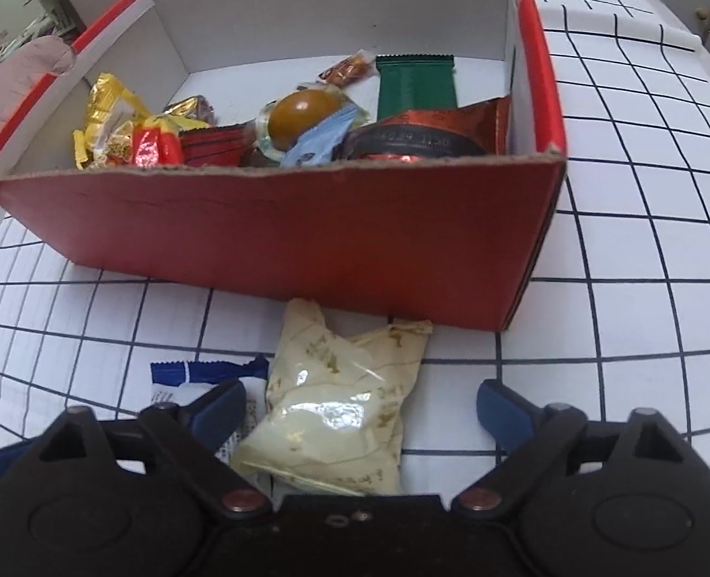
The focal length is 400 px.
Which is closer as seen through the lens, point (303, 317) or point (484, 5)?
point (303, 317)

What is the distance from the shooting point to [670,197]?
0.18 meters

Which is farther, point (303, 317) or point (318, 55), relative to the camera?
point (318, 55)

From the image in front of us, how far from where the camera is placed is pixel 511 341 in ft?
0.54

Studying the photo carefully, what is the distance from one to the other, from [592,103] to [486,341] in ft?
0.61

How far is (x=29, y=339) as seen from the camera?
8.74 inches

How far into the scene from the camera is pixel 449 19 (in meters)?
0.22

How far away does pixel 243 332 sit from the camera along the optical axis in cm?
19.1

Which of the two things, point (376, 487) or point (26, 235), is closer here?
point (376, 487)

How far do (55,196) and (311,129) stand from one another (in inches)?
4.94

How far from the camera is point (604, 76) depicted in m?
0.23

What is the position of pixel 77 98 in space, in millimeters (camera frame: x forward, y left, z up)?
(205, 192, 131)

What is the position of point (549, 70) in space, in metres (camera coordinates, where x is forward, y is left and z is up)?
(0.085, -0.051, 0.057)

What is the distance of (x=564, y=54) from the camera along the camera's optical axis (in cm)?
24.2

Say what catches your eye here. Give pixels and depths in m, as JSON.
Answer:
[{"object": "red cardboard box", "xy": [286, 231], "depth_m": 0.114}, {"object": "pale yellow snack bag", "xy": [335, 409], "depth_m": 0.138}]

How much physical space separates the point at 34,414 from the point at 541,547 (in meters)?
0.29

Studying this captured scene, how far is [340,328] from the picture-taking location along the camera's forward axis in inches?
7.10

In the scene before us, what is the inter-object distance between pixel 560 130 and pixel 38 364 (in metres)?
0.31
